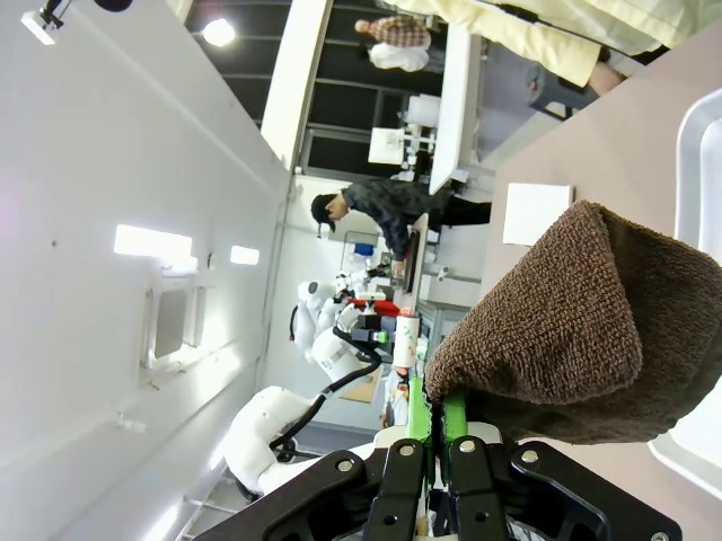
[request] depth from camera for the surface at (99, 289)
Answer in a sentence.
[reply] From the lens, the surface at (99, 289) is about 194.3 cm away.
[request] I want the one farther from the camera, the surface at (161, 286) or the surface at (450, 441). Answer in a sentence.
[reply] Between the surface at (161, 286) and the surface at (450, 441), the greater distance from the camera belongs to the surface at (161, 286).
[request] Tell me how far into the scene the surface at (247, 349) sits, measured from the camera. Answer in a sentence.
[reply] The surface at (247, 349) appears at a camera distance of 467.6 cm.
